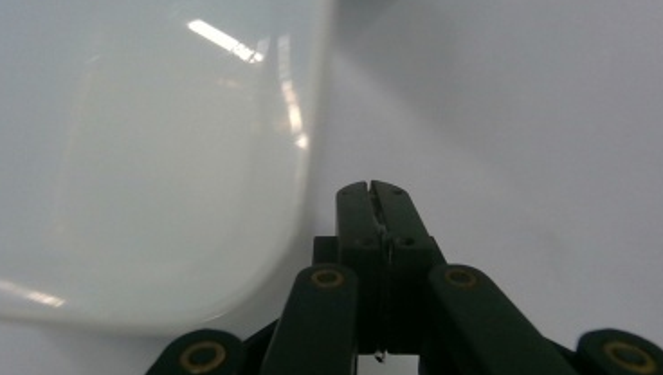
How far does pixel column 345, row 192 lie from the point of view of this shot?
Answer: 5in
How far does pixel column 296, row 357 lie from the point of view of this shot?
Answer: 2in
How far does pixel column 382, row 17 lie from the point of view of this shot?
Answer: 7in
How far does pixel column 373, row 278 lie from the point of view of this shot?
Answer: 3in
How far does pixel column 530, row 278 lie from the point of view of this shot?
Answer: 6in
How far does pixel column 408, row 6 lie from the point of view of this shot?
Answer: 7in
